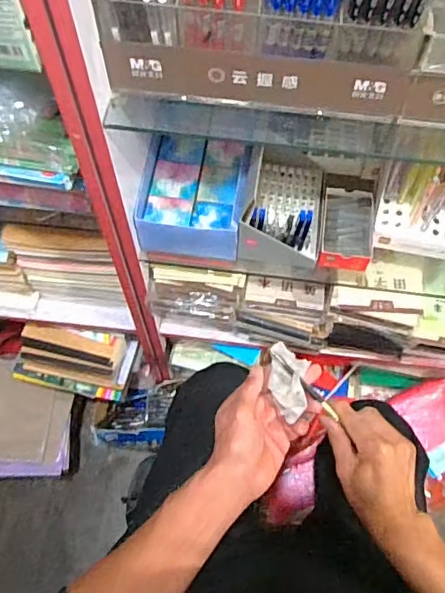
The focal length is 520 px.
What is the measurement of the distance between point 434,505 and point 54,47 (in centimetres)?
107.3

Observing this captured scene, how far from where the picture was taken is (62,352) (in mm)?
1061

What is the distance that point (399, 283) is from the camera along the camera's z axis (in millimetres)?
801

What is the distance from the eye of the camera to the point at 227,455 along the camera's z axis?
0.541 metres

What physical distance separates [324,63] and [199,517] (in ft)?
1.493

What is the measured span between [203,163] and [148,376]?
1.932 feet

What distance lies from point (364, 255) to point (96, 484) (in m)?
0.859

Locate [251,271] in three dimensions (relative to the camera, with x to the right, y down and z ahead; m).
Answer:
(0.047, -0.041, 0.849)

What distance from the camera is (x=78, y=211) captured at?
2.311ft

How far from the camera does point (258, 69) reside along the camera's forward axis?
493 millimetres

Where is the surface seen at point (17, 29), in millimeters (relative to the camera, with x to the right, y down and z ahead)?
(-166, -217, 428)

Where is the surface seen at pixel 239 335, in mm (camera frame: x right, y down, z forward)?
(31, 72, 967)

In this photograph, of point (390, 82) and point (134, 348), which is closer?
point (390, 82)

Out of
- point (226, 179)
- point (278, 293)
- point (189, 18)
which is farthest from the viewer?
point (278, 293)

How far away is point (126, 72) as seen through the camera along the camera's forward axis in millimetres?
512

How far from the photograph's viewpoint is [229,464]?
0.539 metres

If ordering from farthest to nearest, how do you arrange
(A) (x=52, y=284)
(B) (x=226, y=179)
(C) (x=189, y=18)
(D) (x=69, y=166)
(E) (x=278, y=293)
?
(A) (x=52, y=284)
(E) (x=278, y=293)
(B) (x=226, y=179)
(D) (x=69, y=166)
(C) (x=189, y=18)

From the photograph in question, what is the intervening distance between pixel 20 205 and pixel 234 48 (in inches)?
15.02

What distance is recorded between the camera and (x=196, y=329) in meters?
0.980

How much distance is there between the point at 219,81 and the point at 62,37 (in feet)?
0.485

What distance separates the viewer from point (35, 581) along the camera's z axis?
1.169 m

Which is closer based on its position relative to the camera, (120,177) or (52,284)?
(120,177)

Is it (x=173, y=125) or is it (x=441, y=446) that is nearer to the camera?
(x=173, y=125)
